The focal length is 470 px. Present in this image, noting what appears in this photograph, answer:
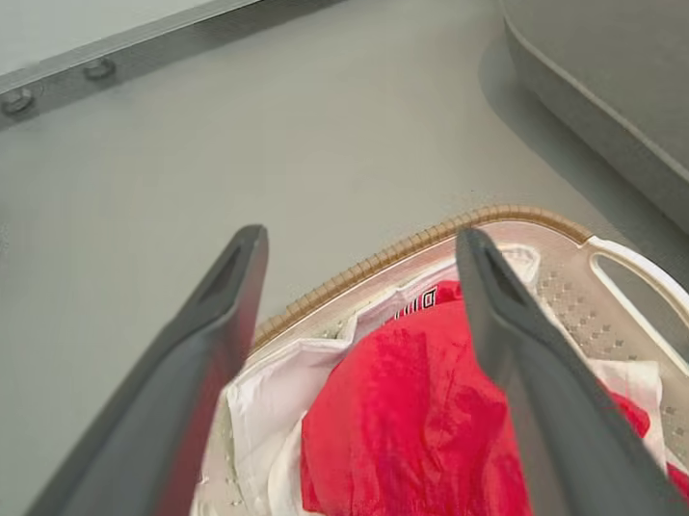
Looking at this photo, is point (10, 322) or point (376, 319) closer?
point (376, 319)

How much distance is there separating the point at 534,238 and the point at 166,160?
1.309ft

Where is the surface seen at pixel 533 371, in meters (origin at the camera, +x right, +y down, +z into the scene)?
(0.029, 0.017, 0.074)

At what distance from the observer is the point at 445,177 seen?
0.51 metres

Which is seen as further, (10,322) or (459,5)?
(459,5)

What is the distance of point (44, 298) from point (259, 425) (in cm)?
28.7

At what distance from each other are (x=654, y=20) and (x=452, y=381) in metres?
0.31

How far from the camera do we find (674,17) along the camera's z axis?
31.9 cm

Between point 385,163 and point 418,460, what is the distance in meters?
0.33

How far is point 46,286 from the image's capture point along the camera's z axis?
45.6 cm

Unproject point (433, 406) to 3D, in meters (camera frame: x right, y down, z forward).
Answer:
(0.051, 0.085, 0.275)

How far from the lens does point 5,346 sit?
1.415 ft

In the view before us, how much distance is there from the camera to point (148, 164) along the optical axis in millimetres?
521

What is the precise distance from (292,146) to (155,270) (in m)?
0.20

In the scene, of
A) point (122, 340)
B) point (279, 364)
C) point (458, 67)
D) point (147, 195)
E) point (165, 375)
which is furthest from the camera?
point (458, 67)

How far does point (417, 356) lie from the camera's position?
11.33 inches

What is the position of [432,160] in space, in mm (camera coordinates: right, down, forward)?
(100, -112, 525)

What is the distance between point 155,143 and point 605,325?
48.6 cm

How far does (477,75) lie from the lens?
585mm

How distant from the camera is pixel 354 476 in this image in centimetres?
27.4

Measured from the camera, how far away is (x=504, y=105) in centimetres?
56.2

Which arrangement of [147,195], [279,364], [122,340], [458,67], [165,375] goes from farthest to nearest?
1. [458,67]
2. [147,195]
3. [122,340]
4. [279,364]
5. [165,375]

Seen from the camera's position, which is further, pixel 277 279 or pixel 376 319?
pixel 277 279
